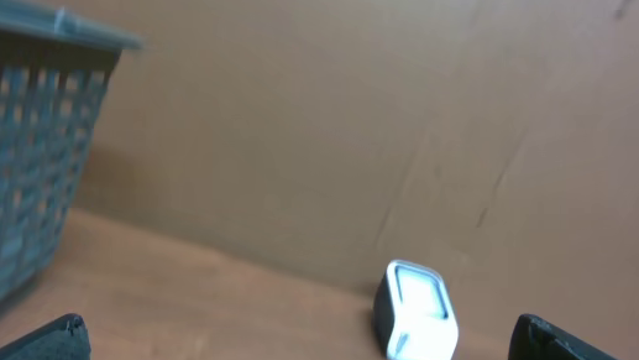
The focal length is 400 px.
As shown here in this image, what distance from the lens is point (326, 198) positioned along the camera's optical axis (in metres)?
0.636

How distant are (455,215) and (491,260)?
0.100 metres

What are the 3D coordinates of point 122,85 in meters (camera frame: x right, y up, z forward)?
(-0.298, 0.142, 0.593)

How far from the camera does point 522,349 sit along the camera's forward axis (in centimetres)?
8.5

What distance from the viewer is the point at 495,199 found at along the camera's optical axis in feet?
2.117

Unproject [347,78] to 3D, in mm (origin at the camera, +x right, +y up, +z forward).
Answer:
(40, 148, 599)

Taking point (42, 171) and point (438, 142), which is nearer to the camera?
point (42, 171)

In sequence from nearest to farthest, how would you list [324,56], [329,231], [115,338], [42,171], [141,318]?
[42,171] < [115,338] < [141,318] < [324,56] < [329,231]

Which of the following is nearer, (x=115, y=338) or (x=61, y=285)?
(x=115, y=338)

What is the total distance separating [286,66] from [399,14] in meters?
0.176

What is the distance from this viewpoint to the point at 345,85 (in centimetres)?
60.1

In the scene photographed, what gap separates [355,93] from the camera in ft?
1.980

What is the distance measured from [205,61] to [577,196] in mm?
609

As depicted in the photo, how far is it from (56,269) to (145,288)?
10.5 centimetres

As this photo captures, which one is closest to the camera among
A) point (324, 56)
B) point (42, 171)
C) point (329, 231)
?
point (42, 171)

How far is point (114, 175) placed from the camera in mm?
621

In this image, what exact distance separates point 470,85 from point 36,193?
1.833 feet

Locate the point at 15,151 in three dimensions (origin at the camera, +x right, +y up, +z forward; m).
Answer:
(-0.209, 0.020, 0.261)

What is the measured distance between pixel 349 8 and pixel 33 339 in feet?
1.909

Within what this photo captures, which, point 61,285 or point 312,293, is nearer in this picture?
point 61,285

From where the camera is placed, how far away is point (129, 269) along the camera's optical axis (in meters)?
0.501

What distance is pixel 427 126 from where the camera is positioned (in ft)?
2.023

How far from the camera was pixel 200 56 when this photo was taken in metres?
0.587
